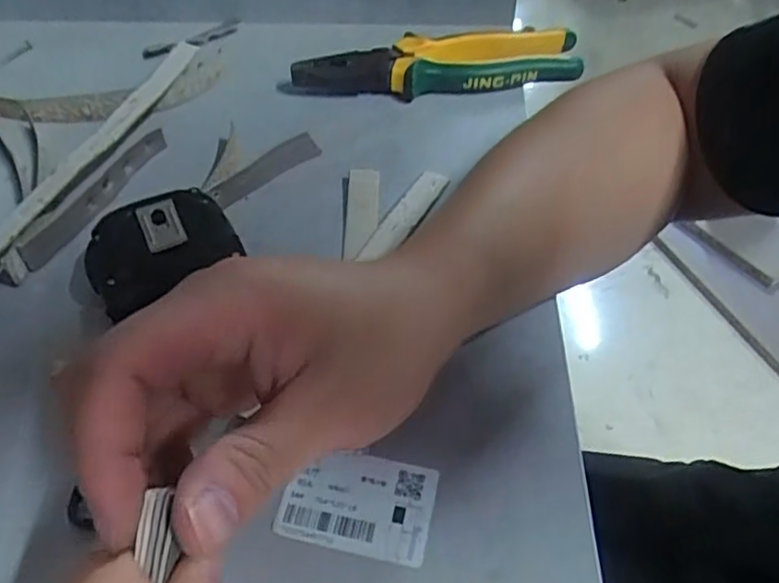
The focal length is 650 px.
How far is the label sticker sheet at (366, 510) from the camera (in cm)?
26.1
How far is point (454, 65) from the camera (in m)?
0.433
